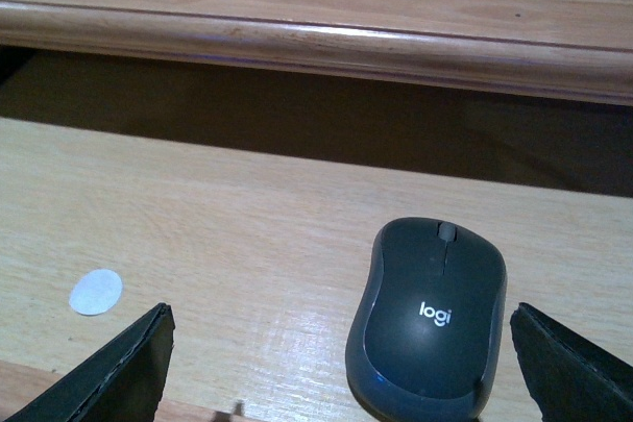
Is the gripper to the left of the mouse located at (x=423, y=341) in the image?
Yes.
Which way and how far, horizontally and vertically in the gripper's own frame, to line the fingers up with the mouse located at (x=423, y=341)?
It's 3.4 centimetres to the right and 3.7 centimetres down in the gripper's frame.
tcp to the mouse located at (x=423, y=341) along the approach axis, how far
Estimated 3.0 centimetres.
